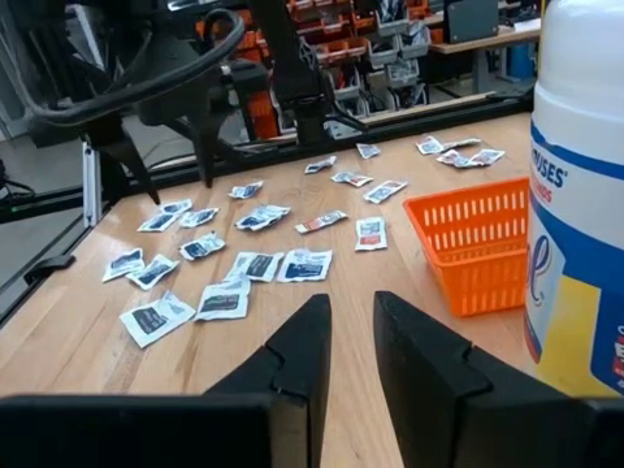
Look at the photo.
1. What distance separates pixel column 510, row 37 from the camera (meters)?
2.09m
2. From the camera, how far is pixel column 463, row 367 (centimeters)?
7cm
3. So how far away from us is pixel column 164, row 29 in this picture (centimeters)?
29cm
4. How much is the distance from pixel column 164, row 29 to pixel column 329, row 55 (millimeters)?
2162mm
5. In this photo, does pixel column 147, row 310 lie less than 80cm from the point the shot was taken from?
Yep
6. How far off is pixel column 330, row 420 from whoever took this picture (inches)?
10in
